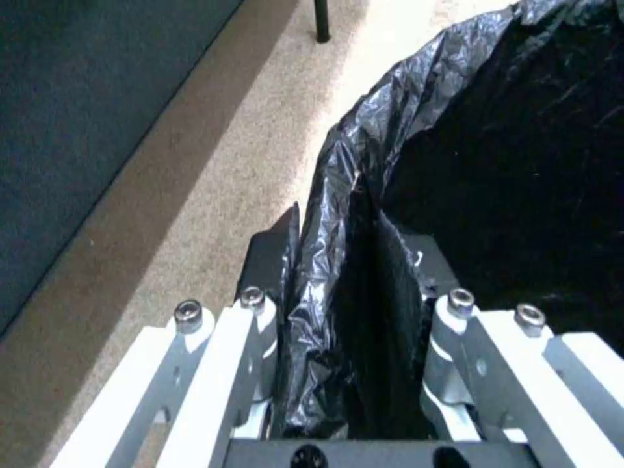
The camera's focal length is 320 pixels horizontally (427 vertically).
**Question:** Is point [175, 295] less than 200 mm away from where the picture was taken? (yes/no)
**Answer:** No

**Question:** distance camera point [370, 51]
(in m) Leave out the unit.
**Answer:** 0.509

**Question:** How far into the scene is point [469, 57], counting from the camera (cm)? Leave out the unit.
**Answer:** 15.1

